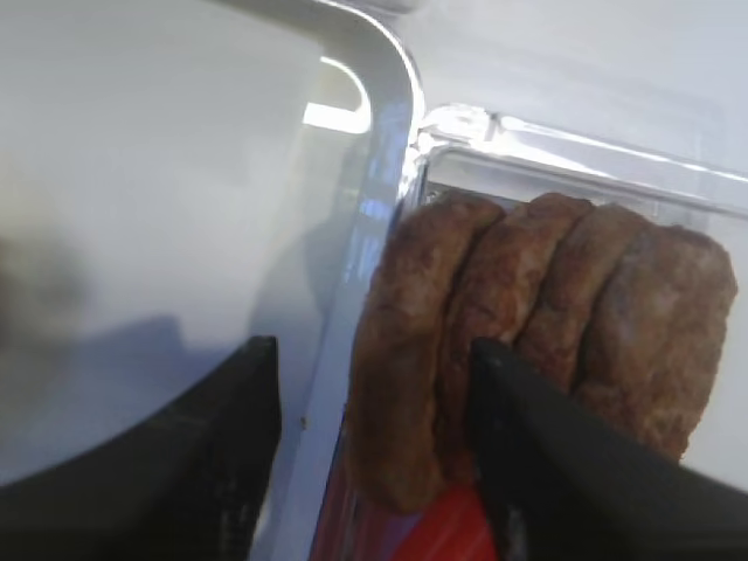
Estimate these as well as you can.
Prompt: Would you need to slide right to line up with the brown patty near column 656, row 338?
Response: Yes

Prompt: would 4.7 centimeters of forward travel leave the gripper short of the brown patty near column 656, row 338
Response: No

